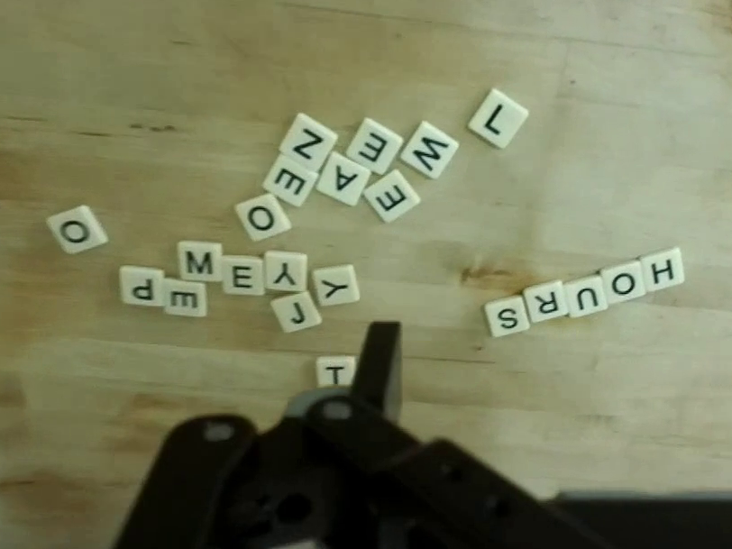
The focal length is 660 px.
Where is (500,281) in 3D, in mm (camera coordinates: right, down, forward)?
(64, 3, 306)

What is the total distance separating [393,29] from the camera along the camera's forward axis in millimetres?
261

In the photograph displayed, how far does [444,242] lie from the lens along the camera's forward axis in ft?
0.983

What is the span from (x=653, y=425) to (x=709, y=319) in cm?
6.9

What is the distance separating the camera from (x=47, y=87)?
28.5cm

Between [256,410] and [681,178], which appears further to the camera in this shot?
[256,410]

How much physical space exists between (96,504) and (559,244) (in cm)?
29.4

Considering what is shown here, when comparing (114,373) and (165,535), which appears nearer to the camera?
(165,535)

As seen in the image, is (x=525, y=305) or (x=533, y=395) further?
(x=533, y=395)

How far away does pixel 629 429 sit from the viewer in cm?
34.0

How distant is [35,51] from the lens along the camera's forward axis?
28.0 centimetres

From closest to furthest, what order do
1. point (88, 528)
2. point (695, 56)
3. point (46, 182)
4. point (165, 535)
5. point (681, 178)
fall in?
point (165, 535)
point (695, 56)
point (681, 178)
point (46, 182)
point (88, 528)

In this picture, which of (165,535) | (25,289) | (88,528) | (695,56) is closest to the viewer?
(165,535)

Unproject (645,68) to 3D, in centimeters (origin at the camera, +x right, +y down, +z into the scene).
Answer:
(11.3, -8.4, 25.7)

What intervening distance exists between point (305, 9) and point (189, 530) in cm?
21.9

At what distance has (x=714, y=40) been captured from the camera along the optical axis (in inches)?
9.82

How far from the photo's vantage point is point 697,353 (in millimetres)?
315

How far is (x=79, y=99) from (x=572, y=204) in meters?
0.210

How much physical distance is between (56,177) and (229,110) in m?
0.082

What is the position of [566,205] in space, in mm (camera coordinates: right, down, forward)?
(89, -31, 286)

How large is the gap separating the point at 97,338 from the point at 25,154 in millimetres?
92

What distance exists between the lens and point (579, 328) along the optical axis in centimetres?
31.4

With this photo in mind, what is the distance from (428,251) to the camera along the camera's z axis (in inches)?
11.90
